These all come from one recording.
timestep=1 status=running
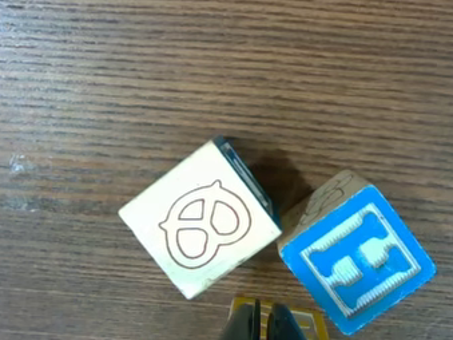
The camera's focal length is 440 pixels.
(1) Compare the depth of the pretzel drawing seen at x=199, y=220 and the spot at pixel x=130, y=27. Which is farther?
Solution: spot at pixel x=130, y=27
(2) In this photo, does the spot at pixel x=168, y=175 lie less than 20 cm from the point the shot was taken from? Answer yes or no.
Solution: yes
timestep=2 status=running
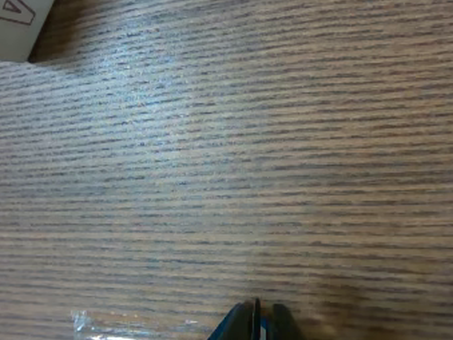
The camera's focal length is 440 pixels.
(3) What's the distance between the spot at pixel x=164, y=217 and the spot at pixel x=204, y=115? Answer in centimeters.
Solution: 3.2
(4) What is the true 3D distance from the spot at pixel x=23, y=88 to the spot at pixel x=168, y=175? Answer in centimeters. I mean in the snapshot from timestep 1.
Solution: 6.3
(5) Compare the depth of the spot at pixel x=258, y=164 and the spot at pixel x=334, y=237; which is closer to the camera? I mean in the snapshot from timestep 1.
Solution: spot at pixel x=334, y=237
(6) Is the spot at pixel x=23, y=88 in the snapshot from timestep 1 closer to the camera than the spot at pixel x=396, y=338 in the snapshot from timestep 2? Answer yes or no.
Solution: no
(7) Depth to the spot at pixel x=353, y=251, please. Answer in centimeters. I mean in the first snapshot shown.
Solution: 10.7
